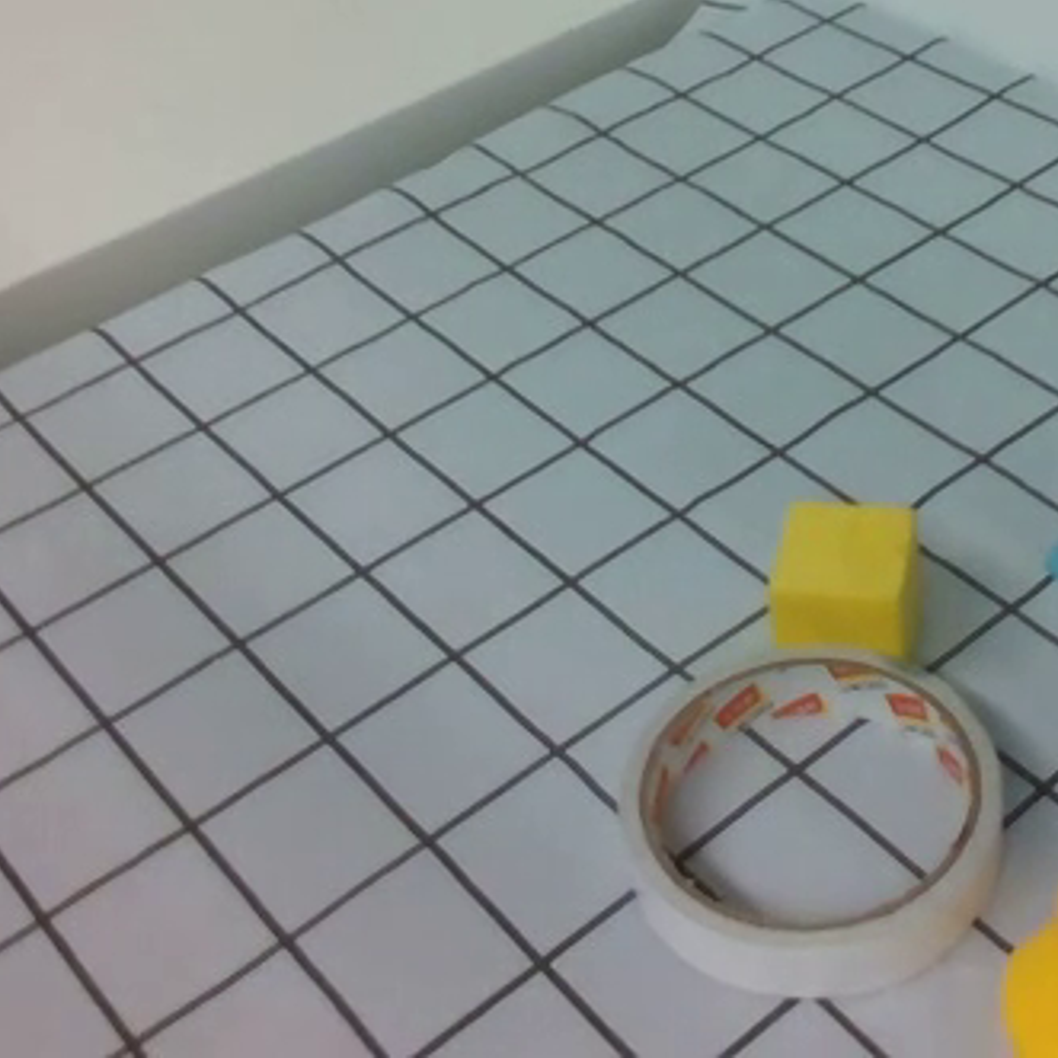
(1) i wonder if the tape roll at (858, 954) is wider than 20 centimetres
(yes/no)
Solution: no
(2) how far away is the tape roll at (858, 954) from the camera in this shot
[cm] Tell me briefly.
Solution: Around 44 centimetres.
